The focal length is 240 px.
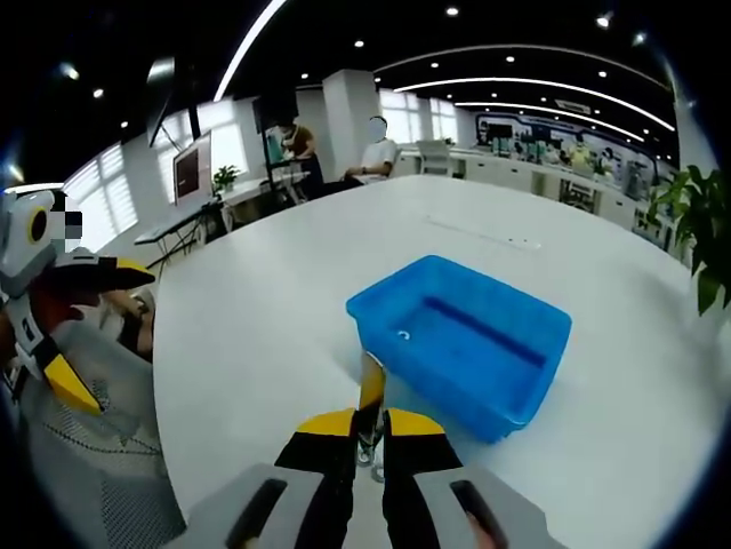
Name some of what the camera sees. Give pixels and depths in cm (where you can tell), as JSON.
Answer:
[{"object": "tweezers", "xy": [372, 387]}, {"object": "container", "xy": [468, 336], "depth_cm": 22.3}]

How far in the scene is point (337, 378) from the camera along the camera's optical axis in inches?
8.07

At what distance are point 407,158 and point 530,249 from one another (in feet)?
8.822

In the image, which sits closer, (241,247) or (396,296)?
(396,296)

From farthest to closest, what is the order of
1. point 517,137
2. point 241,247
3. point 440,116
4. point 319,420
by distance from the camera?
1. point 440,116
2. point 517,137
3. point 241,247
4. point 319,420

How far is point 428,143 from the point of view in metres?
2.275

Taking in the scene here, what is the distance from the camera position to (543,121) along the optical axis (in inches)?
125.85

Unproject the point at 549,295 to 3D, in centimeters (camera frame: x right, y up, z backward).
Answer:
(24.2, -0.7, -25.7)

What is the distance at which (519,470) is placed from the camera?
11.0 cm

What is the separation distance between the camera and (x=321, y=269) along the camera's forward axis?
1.220 feet

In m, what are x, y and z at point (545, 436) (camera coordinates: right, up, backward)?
(0.138, -0.114, -0.124)

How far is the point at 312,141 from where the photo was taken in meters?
2.030

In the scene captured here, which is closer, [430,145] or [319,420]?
[319,420]

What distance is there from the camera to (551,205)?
1.981ft

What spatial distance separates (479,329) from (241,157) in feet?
14.083

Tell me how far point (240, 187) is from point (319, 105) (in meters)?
2.328

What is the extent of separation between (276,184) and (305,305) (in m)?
1.890

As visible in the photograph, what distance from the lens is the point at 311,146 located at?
203.7 cm
